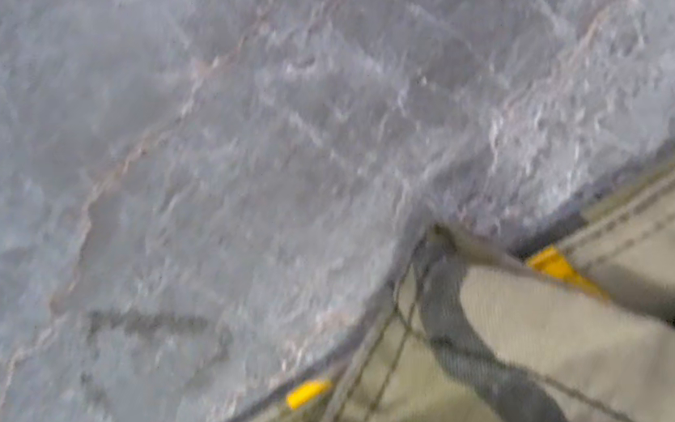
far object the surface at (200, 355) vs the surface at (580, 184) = the surface at (200, 355)
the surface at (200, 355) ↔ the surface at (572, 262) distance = 103 millimeters
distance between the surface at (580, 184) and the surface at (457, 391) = 55 millimeters
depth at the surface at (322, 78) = 129 millimeters
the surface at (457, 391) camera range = 129 millimeters
